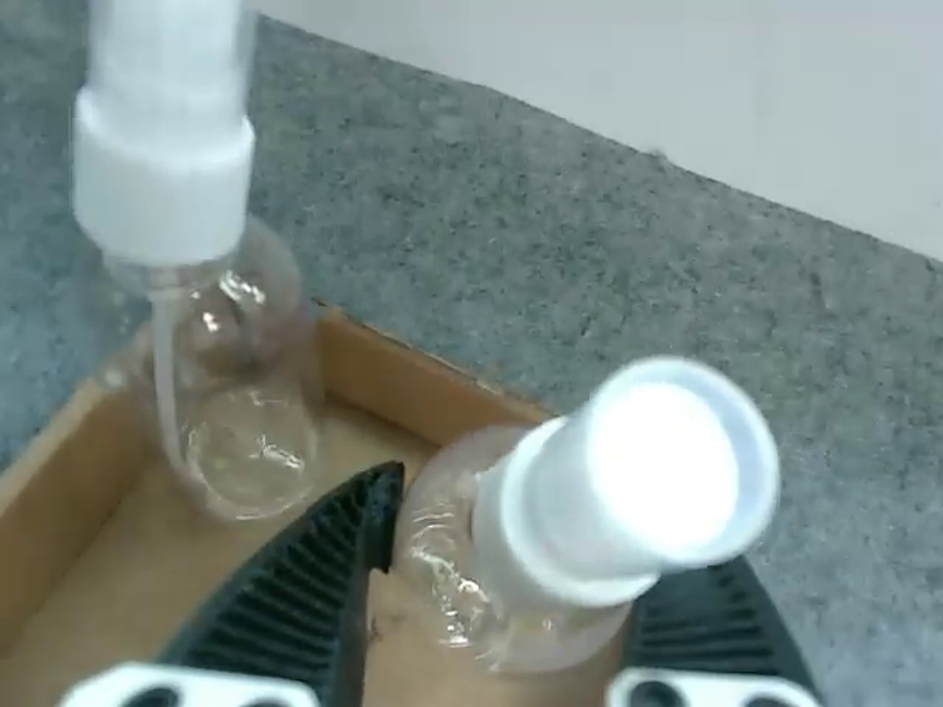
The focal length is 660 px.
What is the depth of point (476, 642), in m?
0.102
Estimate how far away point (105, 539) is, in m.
0.175
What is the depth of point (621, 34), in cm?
24.5
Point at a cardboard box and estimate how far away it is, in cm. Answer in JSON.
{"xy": [109, 556], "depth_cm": 17.4}
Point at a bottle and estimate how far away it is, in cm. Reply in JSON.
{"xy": [165, 139], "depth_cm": 8.5}
